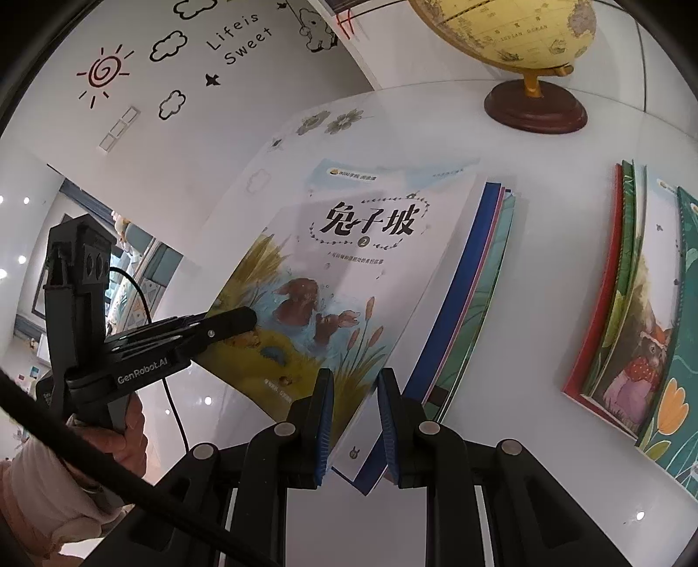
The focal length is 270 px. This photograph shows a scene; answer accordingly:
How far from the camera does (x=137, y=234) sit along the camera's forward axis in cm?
116.0

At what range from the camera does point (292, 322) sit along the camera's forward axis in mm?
183

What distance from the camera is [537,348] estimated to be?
0.451ft

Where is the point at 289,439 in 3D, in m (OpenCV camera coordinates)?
(-0.019, 0.039, 0.072)

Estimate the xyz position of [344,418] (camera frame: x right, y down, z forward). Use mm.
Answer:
(-4, 60, 137)

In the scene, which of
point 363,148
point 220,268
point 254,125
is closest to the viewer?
point 363,148

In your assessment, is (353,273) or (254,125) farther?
(254,125)

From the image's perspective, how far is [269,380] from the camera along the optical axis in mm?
169

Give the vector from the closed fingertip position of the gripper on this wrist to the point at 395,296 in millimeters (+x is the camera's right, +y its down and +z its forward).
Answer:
(25, -43, 33)

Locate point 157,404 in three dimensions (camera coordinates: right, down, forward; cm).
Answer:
(-32.3, 16.1, 33.9)

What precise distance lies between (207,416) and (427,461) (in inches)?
11.11

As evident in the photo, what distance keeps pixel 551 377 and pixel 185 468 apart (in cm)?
18.3

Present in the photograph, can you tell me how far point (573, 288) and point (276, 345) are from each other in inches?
8.24

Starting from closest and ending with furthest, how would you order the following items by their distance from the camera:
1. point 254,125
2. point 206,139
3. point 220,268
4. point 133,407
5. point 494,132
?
point 133,407, point 494,132, point 220,268, point 206,139, point 254,125

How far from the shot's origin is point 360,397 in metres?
0.14

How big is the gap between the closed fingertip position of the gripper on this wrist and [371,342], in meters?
0.03

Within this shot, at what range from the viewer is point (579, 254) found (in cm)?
13.9

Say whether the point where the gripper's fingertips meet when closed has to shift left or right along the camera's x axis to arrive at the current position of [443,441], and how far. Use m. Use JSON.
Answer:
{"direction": "right", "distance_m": 0.026}

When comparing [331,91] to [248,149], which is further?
[331,91]

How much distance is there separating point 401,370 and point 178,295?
1.546ft

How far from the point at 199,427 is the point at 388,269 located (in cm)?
27.9

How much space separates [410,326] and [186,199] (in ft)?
4.45

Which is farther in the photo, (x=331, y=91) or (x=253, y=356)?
(x=331, y=91)

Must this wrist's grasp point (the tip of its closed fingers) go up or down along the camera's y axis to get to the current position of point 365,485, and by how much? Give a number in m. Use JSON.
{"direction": "down", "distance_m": 0.065}

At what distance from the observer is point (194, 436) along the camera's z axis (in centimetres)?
26.0

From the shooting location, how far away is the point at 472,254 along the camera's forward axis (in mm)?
152

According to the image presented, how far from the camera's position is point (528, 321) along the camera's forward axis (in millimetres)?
147
